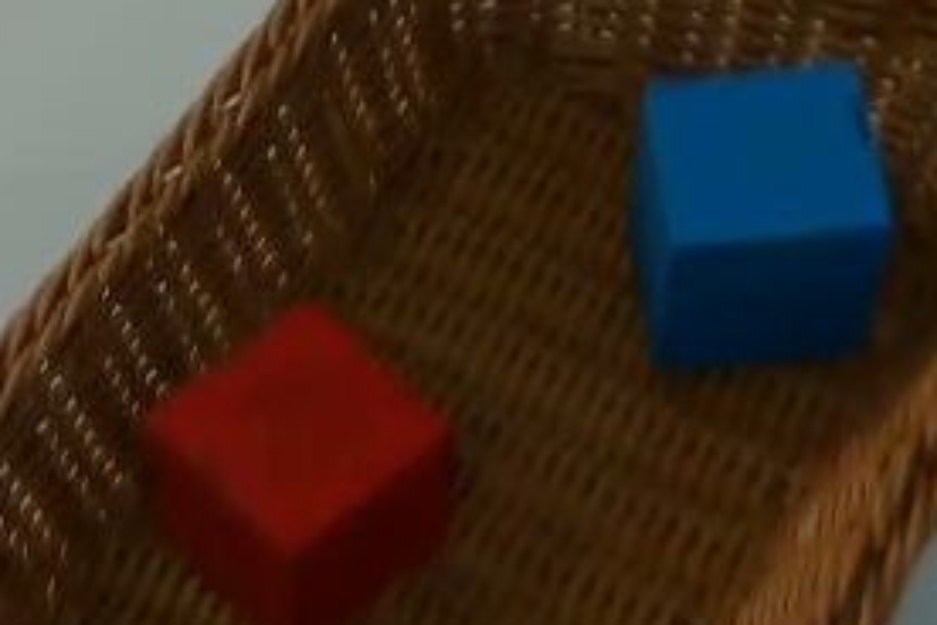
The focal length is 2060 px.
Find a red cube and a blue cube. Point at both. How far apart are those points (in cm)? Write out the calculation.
Red cube: at (307, 467), depth ≈ 44.3 cm
Blue cube: at (765, 232), depth ≈ 46.5 cm
Difference across the image ≈ 11.6 cm
Depth difference = 46.5 - 44.3 = 2.2 cm
Distance = √(difference across the image² + depth difference²) = √(11.6² + 2.2²) = 11.8 cm
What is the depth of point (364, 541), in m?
0.46
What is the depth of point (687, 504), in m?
0.49
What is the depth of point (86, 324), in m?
0.47
